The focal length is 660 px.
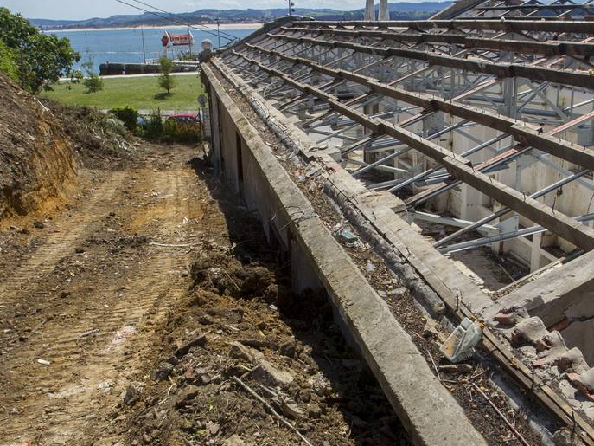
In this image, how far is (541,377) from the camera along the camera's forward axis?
14.2 ft

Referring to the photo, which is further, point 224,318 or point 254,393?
point 224,318

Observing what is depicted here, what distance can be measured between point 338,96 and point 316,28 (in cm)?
1496

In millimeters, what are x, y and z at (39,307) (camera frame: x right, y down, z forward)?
(-4505, 1500, 11908)

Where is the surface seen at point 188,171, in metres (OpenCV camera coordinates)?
(-4.32, -2.03, 26.95)

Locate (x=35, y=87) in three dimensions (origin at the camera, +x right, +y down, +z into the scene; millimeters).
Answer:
(-16944, -8822, 44774)

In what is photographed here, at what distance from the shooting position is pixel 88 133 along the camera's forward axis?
2857 cm

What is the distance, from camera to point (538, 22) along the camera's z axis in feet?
52.1

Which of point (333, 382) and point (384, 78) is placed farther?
point (384, 78)

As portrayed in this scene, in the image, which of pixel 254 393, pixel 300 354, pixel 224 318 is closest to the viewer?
pixel 254 393

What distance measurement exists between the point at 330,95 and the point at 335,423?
10.4 m

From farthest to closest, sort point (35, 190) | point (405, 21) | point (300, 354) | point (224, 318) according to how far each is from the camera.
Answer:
point (405, 21) > point (35, 190) > point (224, 318) > point (300, 354)

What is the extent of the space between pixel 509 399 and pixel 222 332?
14.2 feet

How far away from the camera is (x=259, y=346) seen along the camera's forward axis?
734cm

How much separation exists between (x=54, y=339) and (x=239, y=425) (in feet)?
19.2

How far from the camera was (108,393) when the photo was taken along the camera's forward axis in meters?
8.45

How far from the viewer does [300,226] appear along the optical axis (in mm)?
8301

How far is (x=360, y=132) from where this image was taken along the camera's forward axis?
1417 cm

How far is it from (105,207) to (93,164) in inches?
252

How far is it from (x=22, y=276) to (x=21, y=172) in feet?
16.2

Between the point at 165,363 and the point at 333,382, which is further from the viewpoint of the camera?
the point at 165,363

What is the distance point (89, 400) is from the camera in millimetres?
8348

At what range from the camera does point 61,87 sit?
218ft
